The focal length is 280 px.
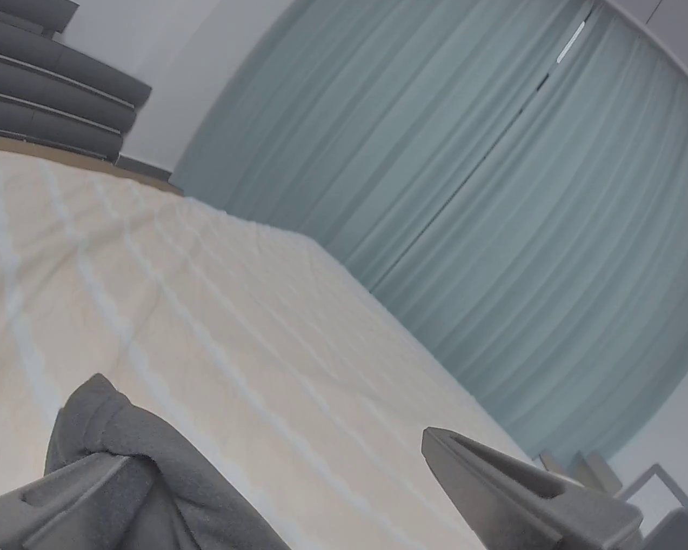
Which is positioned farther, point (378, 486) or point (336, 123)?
point (336, 123)

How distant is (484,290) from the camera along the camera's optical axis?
1.26 metres

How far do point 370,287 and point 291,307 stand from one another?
0.96 metres

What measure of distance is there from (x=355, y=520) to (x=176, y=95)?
2143 mm

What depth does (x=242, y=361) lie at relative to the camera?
26.1cm

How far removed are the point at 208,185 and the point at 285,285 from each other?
5.047 ft

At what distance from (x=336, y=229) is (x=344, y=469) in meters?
1.28

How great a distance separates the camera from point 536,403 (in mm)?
1179

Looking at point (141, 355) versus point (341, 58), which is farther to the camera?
point (341, 58)

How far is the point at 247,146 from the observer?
5.257 ft

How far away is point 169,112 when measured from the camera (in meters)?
1.48

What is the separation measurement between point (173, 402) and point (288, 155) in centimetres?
157.3

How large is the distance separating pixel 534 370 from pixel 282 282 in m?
1.31

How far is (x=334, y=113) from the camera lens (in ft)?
4.75

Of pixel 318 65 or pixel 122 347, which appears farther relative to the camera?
pixel 318 65

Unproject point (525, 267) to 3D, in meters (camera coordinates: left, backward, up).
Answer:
(-0.845, -1.214, 0.046)

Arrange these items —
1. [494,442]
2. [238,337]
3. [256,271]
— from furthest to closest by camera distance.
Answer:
[494,442], [256,271], [238,337]

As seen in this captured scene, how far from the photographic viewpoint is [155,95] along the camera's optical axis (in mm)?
1317

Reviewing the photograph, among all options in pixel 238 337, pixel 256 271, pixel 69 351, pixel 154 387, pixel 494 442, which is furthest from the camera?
pixel 494 442

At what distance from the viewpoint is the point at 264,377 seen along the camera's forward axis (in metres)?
0.26

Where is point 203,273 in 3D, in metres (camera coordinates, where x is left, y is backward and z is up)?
(0.185, -0.340, 0.005)

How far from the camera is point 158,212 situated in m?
0.38

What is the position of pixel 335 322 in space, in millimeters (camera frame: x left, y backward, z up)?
(16, -552, -94)
